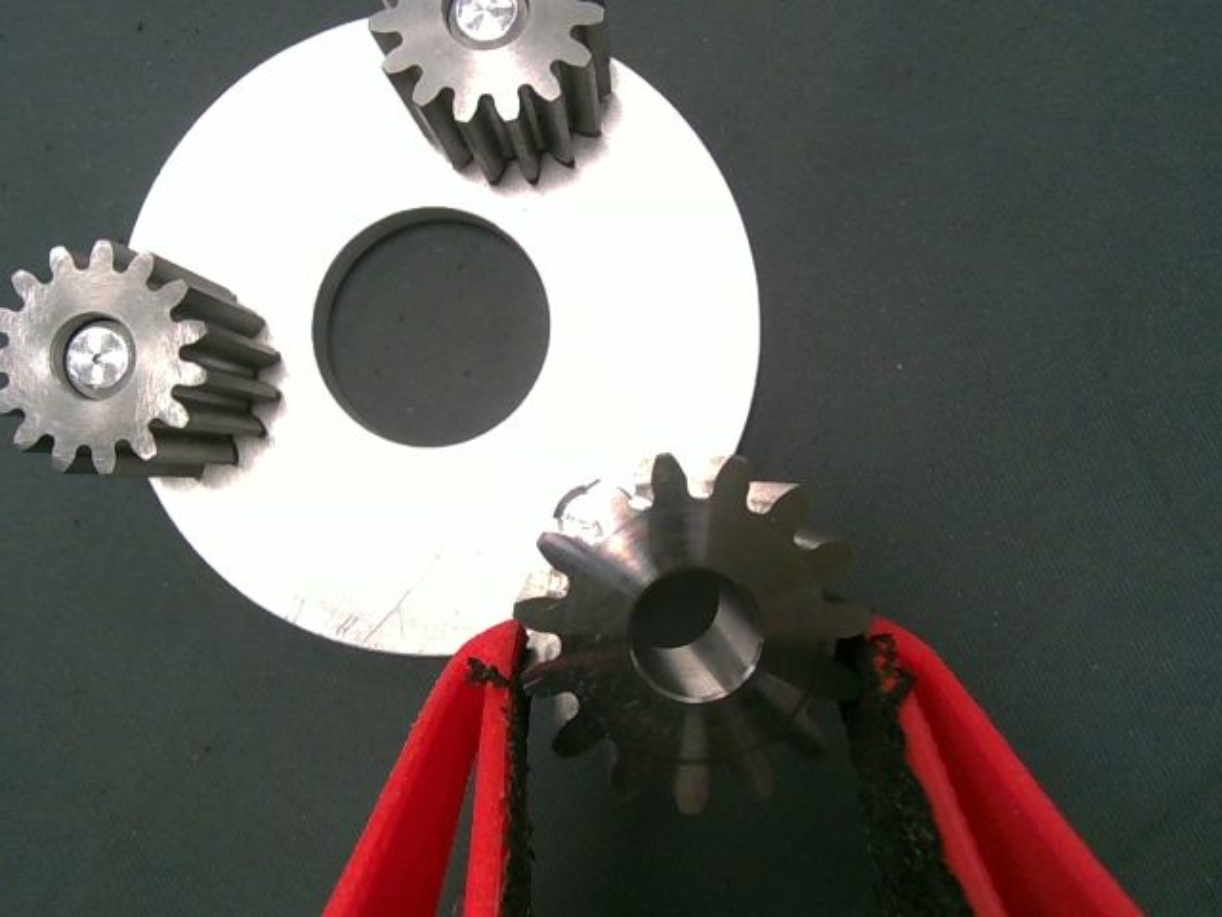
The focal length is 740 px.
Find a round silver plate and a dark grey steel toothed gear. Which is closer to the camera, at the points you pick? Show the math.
Round silver plate: at (388, 545), depth: about 15.6 cm
Dark grey steel toothed gear: at (736, 660), depth: about 8.5 cm
Compare the depths: 8.5 < 15.6
Answer: dark grey steel toothed gear
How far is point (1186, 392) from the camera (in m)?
0.160
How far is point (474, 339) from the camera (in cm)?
16.5
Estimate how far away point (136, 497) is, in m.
0.166
